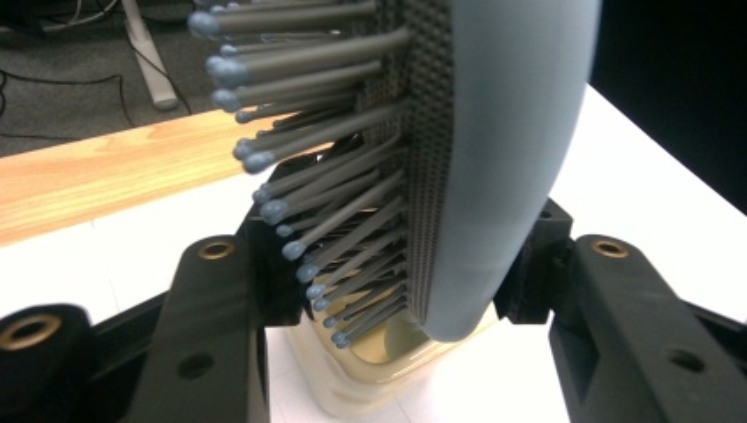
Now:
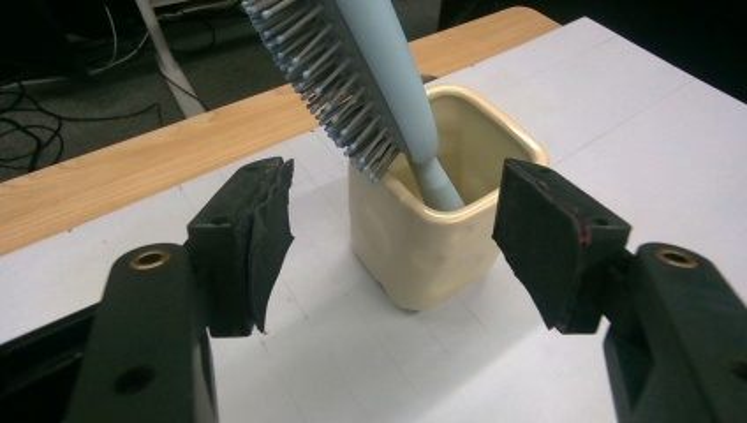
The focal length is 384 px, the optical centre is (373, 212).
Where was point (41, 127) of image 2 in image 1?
out of view
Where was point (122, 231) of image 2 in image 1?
[4, 277]
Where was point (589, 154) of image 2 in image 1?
hidden
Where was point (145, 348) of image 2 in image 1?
on the gripper
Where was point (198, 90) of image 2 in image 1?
[168, 66]
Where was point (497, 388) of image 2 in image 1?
out of view
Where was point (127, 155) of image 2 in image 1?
[38, 169]
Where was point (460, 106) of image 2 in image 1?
hidden
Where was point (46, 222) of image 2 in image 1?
out of view
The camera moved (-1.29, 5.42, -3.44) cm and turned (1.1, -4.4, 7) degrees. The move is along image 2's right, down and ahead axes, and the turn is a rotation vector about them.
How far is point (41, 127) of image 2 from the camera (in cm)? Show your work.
Match in image 1: out of view, so can't triangulate
Estimated depth ≈ 128.5 cm
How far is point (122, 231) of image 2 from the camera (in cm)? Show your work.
Match in image 1: (4, 277)
Lens distortion: small
With the camera's turn undone = (4, 277) rotated by (-1.1, 4.4, -7) degrees = (66, 320)
Shift in y = 320 - 231 = 89 px
Pixels from centre = 320 - 212 = 108 px
Depth = (focal length * move down - pixels from centre * move ahead) / shift = (384 * 5.42 - 108 * (-3.44)) / 89 = (2081.28 - (-371.52)) / 89 = 2452.8 / 89 = 27.6 cm
